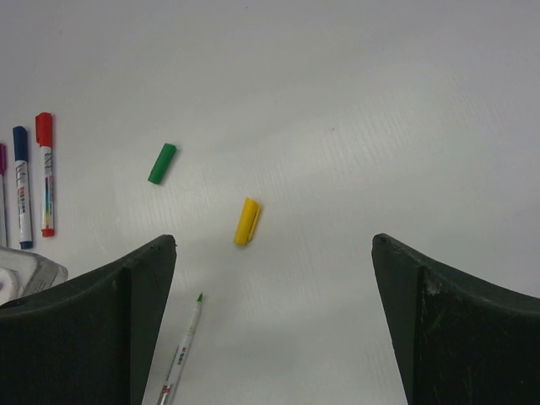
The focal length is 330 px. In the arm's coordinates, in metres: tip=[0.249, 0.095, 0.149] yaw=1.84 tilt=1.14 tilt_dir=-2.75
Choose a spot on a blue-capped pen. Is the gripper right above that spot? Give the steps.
Blue-capped pen: pixel (19, 132)
Where the gripper would land: (317, 260)
Gap right in the picture ≈ -0.326 m
Gap up in the picture ≈ 0.147 m
Picture right, in the arm's axes = (cos(yaw), sin(yaw)) = (cos(1.84), sin(1.84)) = (-0.266, 0.964)
Picture up, in the arm's axes = (-sin(yaw), cos(yaw)) = (-0.964, -0.266)
Move = gap right × picture right + gap up × picture up = -0.326 × (-0.266, 0.964) + 0.147 × (-0.964, -0.266) = (-0.055, -0.353) m
Target = tip + move = (0.249, 0.095) + (-0.055, -0.353) = (0.194, -0.258) m
Length of the move = √((-0.055)² + (-0.353)²) = 0.357 m
Lined up (within 0.02 m)? 0.357 ≥ 0.02, so no
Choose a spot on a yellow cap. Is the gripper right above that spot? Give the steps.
Yellow cap: pixel (251, 208)
Where the gripper would land: (317, 260)
Gap right in the picture ≈ -0.054 m
Gap up in the picture ≈ 0.045 m
Picture right, in the arm's axes = (cos(yaw), sin(yaw)) = (cos(1.84), sin(1.84)) = (-0.266, 0.964)
Picture up, in the arm's axes = (-sin(yaw), cos(yaw)) = (-0.964, -0.266)
Move = gap right × picture right + gap up × picture up = -0.054 × (-0.266, 0.964) + 0.045 × (-0.964, -0.266) = (-0.029, -0.064) m
Target = tip + move = (0.249, 0.095) + (-0.029, -0.064) = (0.220, 0.031) m
Length of the move = √((-0.029)² + (-0.064)²) = 0.070 m
Lined up (within 0.02 m)? 0.070 ≥ 0.02, so no
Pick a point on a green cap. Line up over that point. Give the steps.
Green cap: pixel (167, 152)
Where the gripper would land: (317, 260)
Gap right in the picture ≈ -0.139 m
Gap up in the picture ≈ 0.106 m
Picture right, in the arm's axes = (cos(yaw), sin(yaw)) = (cos(1.84), sin(1.84)) = (-0.266, 0.964)
Picture up, in the arm's axes = (-sin(yaw), cos(yaw)) = (-0.964, -0.266)
Move = gap right × picture right + gap up × picture up = -0.139 × (-0.266, 0.964) + 0.106 × (-0.964, -0.266) = (-0.065, -0.162) m
Target = tip + move = (0.249, 0.095) + (-0.065, -0.162) = (0.184, -0.067) m
Length of the move = √((-0.065)² + (-0.162)²) = 0.175 m
Lined up before the move (within 0.02 m)? 0.175 ≥ 0.02, so no
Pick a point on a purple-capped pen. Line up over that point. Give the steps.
Purple-capped pen: pixel (2, 147)
Where the gripper would land: (317, 260)
Gap right in the picture ≈ -0.357 m
Gap up in the picture ≈ 0.137 m
Picture right, in the arm's axes = (cos(yaw), sin(yaw)) = (cos(1.84), sin(1.84)) = (-0.266, 0.964)
Picture up, in the arm's axes = (-sin(yaw), cos(yaw)) = (-0.964, -0.266)
Move = gap right × picture right + gap up × picture up = -0.357 × (-0.266, 0.964) + 0.137 × (-0.964, -0.266) = (-0.037, -0.381) m
Target = tip + move = (0.249, 0.095) + (-0.037, -0.381) = (0.212, -0.286) m
Length of the move = √((-0.037)² + (-0.381)²) = 0.383 m
Lined up before the move (within 0.02 m)? 0.383 ≥ 0.02, so no
